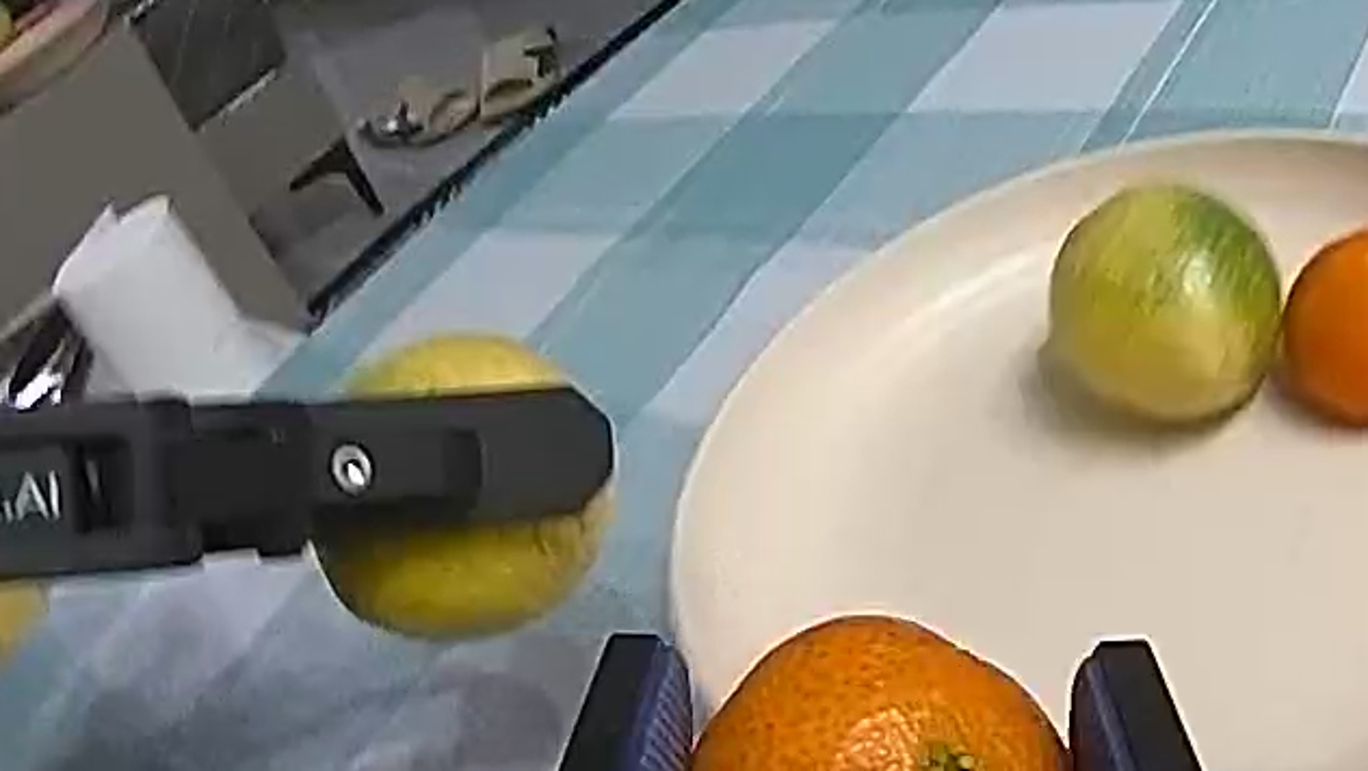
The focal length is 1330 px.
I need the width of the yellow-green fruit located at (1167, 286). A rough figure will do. The real width of the yellow-green fruit located at (1167, 286) is roughly 0.05 m.
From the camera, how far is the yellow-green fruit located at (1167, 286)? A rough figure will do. Relative to the camera, the yellow-green fruit located at (1167, 286) sits at a depth of 0.25 m.
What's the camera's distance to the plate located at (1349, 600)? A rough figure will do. The plate located at (1349, 600) sits 0.23 m from the camera.
